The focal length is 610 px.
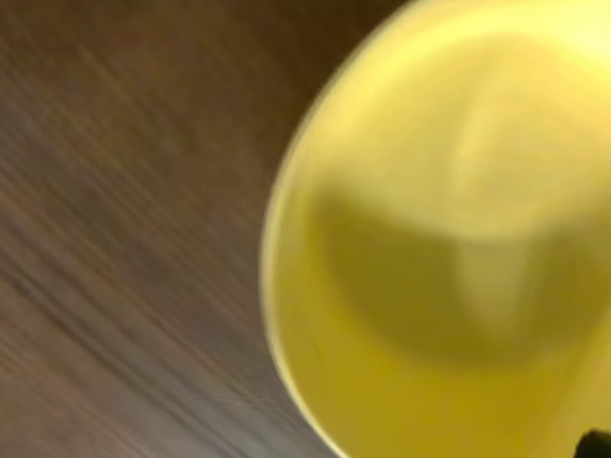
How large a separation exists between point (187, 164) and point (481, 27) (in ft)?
0.25

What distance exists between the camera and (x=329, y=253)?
0.16m

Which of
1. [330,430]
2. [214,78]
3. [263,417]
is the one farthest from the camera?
[263,417]

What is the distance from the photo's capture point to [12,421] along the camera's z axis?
172 millimetres

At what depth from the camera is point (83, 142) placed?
15.0cm

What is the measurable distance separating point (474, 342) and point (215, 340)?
0.07 m

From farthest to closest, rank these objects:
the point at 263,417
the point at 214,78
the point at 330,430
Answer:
the point at 263,417
the point at 214,78
the point at 330,430

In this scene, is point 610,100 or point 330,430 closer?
point 330,430

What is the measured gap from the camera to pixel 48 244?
0.515 ft

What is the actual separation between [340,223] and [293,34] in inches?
1.85

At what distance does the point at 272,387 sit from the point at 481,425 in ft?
0.19

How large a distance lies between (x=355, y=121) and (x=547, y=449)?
92mm

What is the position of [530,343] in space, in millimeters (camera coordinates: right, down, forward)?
(61, 31, 166)

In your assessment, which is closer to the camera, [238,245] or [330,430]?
[330,430]

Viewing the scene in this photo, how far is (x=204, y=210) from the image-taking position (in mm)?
157

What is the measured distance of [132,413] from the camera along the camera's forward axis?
174mm

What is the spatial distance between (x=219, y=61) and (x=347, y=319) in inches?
2.84

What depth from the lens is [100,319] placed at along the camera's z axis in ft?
0.54

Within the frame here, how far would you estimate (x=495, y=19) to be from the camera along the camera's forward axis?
0.14 m

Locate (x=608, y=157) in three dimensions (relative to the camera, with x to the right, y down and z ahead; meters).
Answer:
(0.077, -0.018, 0.158)

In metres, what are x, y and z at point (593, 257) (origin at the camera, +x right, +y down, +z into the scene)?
(0.075, 0.008, 0.163)

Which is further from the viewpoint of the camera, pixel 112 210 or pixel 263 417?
pixel 263 417

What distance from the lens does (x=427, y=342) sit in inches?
6.51
